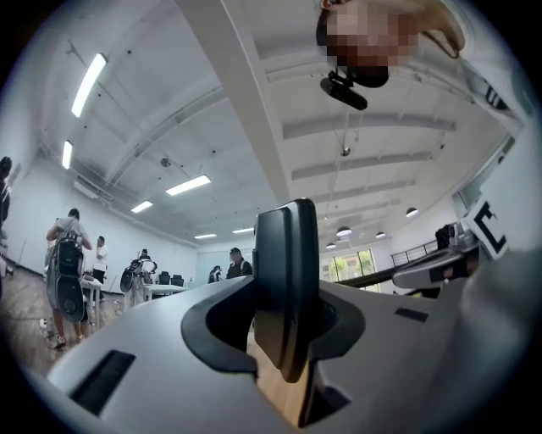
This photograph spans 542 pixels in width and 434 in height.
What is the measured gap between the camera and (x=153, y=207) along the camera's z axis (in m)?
4.20

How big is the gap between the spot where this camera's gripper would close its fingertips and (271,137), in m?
1.15

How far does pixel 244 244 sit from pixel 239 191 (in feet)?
9.77

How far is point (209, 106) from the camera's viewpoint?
5.298ft

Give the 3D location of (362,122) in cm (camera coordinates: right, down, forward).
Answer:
(194.6, -195.4, 200.5)

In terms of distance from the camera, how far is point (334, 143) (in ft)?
8.78

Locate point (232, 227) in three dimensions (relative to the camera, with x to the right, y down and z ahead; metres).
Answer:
(-1.933, 0.656, 6.484)

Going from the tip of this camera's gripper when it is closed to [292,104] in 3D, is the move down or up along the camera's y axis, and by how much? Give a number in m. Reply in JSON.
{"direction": "up", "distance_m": 2.046}

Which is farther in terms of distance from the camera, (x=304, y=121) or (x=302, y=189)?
(x=302, y=189)

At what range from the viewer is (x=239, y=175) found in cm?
343.7

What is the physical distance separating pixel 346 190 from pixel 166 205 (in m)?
7.06

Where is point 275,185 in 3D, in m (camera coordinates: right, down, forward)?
(0.075, -0.377, 1.594)

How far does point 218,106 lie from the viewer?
177.7 cm

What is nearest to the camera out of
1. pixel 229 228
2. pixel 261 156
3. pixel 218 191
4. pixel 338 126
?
pixel 261 156

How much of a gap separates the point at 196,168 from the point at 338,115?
11.687 ft

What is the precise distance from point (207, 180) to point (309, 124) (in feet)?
7.62

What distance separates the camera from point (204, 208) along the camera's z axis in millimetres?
4792

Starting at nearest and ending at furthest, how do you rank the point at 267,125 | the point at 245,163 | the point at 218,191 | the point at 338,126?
the point at 267,125, the point at 338,126, the point at 245,163, the point at 218,191

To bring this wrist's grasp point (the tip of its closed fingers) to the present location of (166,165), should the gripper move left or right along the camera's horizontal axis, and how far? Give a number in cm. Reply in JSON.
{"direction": "left", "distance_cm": 184.8}

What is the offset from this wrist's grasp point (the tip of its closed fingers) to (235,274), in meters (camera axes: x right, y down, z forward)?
(-0.622, 0.997, 2.000)

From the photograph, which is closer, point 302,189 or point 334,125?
point 334,125

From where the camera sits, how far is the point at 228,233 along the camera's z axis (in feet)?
21.05

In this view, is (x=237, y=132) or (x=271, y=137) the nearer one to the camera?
(x=271, y=137)

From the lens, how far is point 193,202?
436.7 cm

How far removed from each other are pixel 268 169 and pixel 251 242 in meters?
5.15

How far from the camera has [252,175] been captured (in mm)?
3528

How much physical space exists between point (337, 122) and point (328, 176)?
1.79 metres
